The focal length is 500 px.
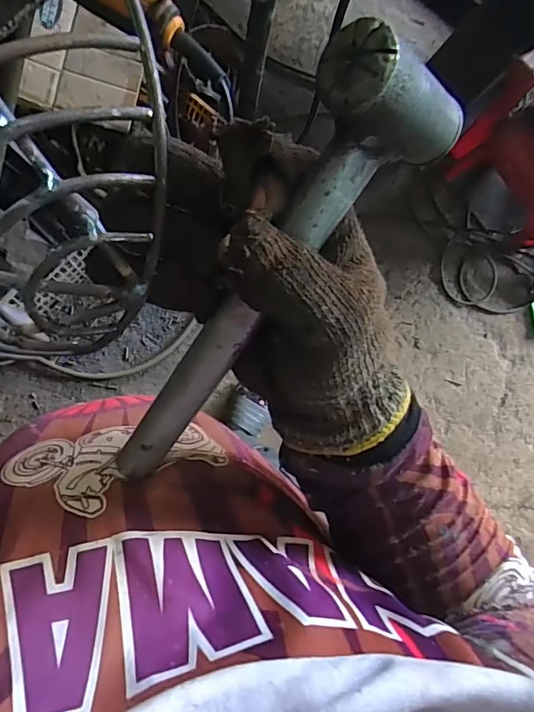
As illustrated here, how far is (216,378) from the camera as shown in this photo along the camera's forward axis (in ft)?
0.818

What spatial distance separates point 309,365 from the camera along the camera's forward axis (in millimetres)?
217

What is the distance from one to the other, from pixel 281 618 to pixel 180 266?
16.2 centimetres

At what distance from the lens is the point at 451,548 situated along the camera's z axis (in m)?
0.282

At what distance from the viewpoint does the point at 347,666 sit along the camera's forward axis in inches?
6.49

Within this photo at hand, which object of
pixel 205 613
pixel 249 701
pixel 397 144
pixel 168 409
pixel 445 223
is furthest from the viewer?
pixel 445 223

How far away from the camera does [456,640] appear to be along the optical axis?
22.9 centimetres

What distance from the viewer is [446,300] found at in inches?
54.62

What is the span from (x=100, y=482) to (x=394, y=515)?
0.165 metres

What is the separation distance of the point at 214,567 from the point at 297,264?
0.161m

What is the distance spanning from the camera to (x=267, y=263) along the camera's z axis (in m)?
0.193

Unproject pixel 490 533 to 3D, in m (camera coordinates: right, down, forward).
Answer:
(0.132, 0.105, 0.295)

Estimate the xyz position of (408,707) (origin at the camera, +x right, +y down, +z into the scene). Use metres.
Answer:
(0.043, 0.106, 0.151)

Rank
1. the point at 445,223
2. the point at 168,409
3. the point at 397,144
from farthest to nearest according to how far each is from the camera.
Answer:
the point at 445,223 > the point at 168,409 > the point at 397,144

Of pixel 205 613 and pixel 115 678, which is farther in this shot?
pixel 205 613

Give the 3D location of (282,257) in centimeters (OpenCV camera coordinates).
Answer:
(0.6, -3.8, 19.4)

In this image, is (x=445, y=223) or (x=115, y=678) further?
(x=445, y=223)

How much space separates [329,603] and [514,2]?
56.69 inches

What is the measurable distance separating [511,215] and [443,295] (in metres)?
0.277

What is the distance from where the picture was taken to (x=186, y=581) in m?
0.243

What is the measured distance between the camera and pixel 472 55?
4.128ft

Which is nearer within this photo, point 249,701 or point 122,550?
point 249,701

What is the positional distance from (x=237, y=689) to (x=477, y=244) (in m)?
1.450
